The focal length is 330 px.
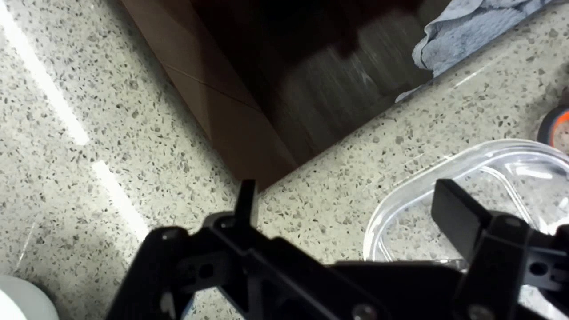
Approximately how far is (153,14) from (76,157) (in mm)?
304

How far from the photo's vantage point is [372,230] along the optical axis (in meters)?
0.235

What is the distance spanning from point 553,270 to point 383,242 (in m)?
0.132

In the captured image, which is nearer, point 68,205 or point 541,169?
point 541,169

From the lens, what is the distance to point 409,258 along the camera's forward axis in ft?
0.783

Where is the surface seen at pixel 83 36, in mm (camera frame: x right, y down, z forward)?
(-161, -99, 259)

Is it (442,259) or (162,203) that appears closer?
(442,259)

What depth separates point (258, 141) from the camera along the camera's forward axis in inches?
24.10

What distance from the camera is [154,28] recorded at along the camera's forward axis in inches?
17.21

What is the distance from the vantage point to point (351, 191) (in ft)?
0.792

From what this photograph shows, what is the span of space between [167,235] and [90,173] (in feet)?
0.651

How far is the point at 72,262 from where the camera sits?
0.270 m

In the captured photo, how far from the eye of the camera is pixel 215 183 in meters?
0.253

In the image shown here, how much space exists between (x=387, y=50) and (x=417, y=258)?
0.943 metres

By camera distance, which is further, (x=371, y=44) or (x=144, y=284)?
(x=371, y=44)

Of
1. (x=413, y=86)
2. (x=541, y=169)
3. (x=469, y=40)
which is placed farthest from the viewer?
(x=413, y=86)

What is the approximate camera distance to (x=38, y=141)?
0.878ft

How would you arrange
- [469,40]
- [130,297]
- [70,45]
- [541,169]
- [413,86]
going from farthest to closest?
[413,86], [469,40], [70,45], [541,169], [130,297]

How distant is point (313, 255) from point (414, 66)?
95.7 centimetres

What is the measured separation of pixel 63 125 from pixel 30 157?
1.58 inches

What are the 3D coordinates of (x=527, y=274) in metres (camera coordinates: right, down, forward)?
(0.080, 0.038, 0.109)

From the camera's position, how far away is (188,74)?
1.454 feet

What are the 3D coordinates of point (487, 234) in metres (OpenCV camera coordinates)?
(0.063, 0.023, 0.103)
